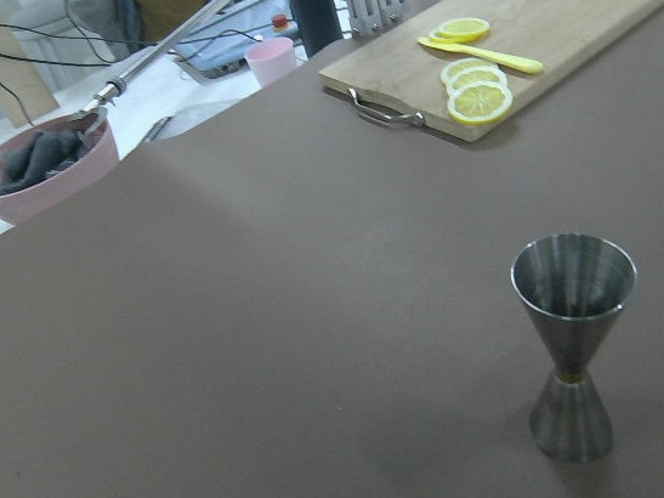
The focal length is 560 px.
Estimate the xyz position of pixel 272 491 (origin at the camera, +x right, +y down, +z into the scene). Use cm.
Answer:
(-3.3, 13.4, 31.6)

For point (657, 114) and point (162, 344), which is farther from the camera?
point (657, 114)

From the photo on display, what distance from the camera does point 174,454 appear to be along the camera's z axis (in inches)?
13.82

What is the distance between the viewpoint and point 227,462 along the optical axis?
0.337 m

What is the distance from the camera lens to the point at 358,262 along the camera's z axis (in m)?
0.432

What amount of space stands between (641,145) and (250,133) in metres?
0.390

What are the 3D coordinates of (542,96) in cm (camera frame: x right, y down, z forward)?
(20.2, -14.6, 53.2)

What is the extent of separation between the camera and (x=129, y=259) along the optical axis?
51.4 centimetres

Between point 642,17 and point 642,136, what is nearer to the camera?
point 642,136

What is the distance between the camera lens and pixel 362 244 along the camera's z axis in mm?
445

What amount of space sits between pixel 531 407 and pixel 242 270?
248 millimetres

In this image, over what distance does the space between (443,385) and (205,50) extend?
36.39 inches

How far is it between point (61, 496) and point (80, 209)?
33.1cm

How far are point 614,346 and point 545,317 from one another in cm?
13.6

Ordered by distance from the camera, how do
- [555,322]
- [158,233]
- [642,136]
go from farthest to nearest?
[158,233] → [642,136] → [555,322]

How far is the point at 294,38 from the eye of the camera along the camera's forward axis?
3.382 feet

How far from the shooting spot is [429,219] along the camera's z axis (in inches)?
17.61

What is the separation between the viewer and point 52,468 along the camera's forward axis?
0.368 m

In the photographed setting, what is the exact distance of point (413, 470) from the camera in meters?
0.303

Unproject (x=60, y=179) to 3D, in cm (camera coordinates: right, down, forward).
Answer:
(-32.7, -8.4, 69.1)

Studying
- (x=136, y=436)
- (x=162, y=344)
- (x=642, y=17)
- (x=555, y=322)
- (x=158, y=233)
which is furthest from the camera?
(x=642, y=17)

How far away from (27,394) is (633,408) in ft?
1.327

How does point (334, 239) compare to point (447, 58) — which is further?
point (447, 58)
